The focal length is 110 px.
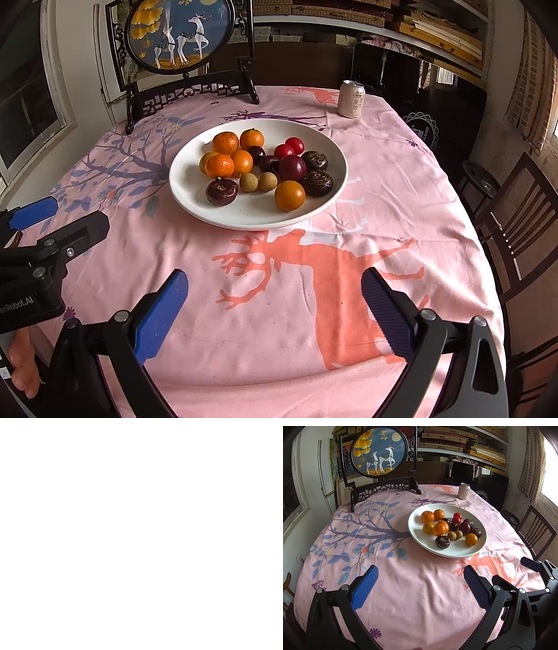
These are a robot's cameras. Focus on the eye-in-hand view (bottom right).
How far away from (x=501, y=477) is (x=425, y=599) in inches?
66.63

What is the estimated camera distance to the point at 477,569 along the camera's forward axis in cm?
24.0

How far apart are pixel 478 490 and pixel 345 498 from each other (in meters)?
1.799

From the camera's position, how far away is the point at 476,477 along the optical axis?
105.8cm

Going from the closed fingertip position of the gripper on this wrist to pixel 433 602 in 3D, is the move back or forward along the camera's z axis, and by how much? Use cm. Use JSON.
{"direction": "forward", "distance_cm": 5.2}

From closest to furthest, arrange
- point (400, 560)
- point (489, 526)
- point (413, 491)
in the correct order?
point (400, 560)
point (489, 526)
point (413, 491)

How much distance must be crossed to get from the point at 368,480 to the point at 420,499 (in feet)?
3.175

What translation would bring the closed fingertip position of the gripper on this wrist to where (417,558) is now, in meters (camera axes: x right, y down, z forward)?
(-0.007, 0.024, 0.133)

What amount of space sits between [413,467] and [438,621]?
4.308ft

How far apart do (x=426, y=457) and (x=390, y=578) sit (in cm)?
143.9

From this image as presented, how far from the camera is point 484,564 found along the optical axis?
250 millimetres

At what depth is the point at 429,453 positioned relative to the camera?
1.068 metres

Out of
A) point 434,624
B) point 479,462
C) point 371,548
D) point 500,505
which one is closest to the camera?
point 434,624

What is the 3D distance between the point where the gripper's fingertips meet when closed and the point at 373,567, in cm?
5.7

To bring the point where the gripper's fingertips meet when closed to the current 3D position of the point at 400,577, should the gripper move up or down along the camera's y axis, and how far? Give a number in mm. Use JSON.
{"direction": "down", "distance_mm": 60}

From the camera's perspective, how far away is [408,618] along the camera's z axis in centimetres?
15.5

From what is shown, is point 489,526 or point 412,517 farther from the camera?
point 489,526

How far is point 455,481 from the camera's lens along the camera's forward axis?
43.81 inches

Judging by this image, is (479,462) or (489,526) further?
(479,462)

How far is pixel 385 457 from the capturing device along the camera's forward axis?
0.410 m

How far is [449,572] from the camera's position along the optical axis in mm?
236

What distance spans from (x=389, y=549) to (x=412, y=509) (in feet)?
0.676

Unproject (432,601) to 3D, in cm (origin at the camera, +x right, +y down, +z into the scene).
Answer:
(2.5, 13.6, 18.4)

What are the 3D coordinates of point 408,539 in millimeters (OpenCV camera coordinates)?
(-36, 12, 308)

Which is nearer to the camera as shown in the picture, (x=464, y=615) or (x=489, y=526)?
(x=464, y=615)

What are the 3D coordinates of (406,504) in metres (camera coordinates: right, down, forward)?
(-0.061, -0.135, 0.453)

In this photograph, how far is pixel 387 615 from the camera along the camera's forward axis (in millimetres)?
155
